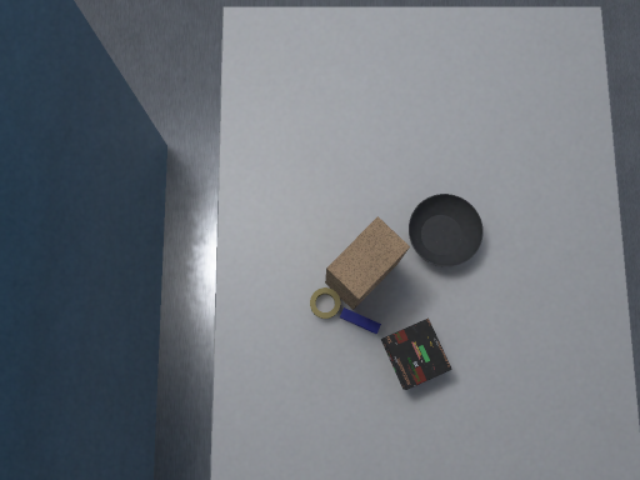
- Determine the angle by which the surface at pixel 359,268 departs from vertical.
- 90°.
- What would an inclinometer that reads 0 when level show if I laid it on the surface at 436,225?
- 0°.
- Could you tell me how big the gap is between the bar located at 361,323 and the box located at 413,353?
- 0.011 m.
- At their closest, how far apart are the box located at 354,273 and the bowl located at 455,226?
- 0.030 m.
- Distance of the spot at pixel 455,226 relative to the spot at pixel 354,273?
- 0.264 m.
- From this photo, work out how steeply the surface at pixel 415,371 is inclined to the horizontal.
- 0°.
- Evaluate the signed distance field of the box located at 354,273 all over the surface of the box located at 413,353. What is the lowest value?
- 0.066 m.
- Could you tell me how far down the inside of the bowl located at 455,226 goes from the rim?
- 0.040 m.
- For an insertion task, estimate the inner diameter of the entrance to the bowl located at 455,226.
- 0.120 m.
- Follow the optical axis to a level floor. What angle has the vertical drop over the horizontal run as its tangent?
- 79°.
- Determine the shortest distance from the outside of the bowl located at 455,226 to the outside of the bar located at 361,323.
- 0.126 m.
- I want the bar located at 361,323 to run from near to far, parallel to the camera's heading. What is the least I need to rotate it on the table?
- 67°.
